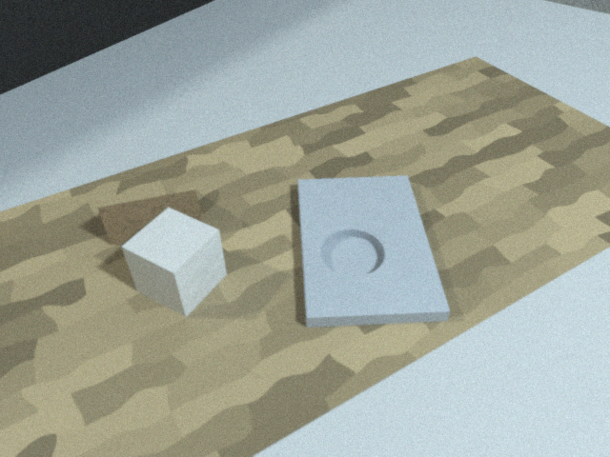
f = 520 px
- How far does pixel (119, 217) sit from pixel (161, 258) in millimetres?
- 63 millimetres.
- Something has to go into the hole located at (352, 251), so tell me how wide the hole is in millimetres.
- 38 millimetres.
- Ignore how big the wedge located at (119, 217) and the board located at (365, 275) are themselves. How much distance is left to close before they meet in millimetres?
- 62 millimetres.
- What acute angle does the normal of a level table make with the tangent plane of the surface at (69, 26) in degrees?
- 0°.
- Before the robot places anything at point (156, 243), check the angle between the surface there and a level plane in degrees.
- 0°.
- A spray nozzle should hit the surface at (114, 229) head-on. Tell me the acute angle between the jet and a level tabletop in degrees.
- 0°.
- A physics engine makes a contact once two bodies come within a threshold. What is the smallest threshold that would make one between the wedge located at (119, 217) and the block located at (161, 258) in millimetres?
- 17 millimetres.
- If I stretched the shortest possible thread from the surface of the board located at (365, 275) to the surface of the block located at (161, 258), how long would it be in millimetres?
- 44 millimetres.
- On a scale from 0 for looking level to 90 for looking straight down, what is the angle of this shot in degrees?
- 44°.
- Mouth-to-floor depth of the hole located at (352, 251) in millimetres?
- 6 millimetres.
